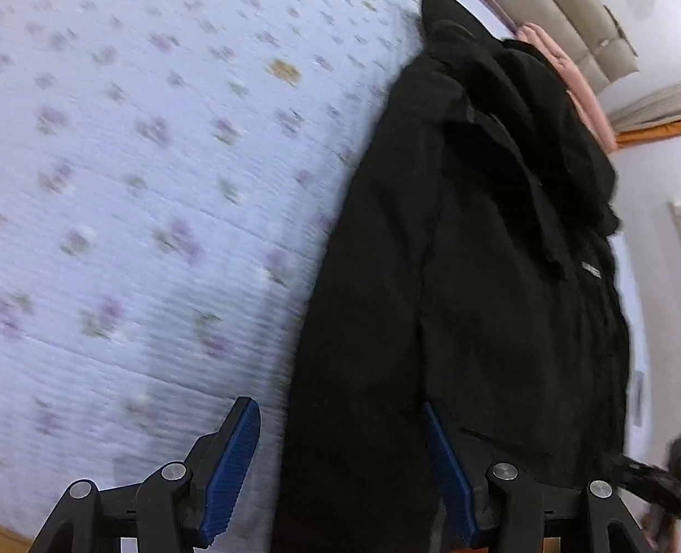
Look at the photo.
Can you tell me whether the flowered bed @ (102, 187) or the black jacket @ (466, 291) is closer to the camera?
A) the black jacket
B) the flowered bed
B)
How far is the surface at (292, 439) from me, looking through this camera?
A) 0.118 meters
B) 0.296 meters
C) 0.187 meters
A)
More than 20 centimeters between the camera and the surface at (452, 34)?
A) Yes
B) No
A)
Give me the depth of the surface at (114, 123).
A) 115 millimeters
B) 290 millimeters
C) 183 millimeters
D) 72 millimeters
A)
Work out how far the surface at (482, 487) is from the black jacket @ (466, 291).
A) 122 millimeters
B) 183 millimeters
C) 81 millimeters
A)
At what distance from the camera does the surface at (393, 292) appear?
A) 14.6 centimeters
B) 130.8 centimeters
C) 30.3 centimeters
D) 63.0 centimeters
A)
